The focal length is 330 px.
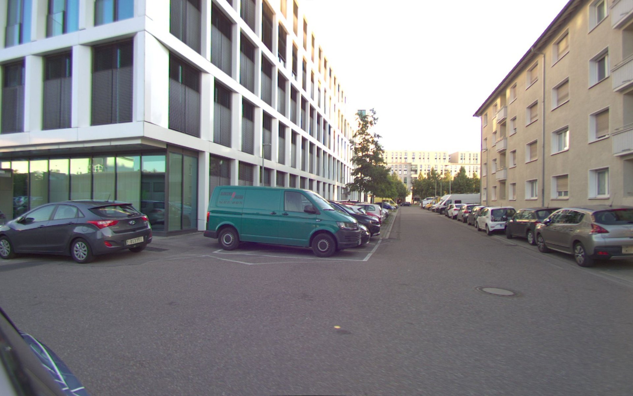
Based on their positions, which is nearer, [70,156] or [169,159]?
[169,159]

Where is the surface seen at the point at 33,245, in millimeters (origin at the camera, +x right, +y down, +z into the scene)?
(-6955, 1178, 8214)

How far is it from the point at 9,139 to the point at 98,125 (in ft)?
15.9

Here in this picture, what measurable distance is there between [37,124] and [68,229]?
311 inches

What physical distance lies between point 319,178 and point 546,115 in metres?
19.5

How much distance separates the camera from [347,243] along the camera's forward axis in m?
9.03

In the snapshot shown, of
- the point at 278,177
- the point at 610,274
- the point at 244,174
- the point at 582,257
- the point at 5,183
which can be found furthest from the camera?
the point at 278,177

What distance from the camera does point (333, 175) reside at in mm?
42941

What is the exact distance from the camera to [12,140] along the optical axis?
13058 mm

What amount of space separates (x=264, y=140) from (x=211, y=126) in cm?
670

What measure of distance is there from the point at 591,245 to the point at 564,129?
1477 cm

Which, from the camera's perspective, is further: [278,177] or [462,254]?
[278,177]

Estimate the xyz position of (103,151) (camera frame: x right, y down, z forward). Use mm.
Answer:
(-8559, -1792, 13522)

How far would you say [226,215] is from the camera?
993 centimetres

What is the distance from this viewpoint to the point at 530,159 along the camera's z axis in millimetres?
25126

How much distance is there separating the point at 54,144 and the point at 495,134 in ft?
120

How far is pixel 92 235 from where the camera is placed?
7632 millimetres

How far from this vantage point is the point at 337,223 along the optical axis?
8.95 metres

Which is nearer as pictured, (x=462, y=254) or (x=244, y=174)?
(x=462, y=254)

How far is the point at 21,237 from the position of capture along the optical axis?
27.1 feet

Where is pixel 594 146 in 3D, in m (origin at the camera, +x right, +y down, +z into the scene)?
(14.00, -2.41, 16.26)

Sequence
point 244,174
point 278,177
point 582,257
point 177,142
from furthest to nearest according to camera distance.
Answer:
point 278,177 > point 244,174 > point 177,142 > point 582,257

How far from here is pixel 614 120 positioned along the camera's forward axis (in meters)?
14.8
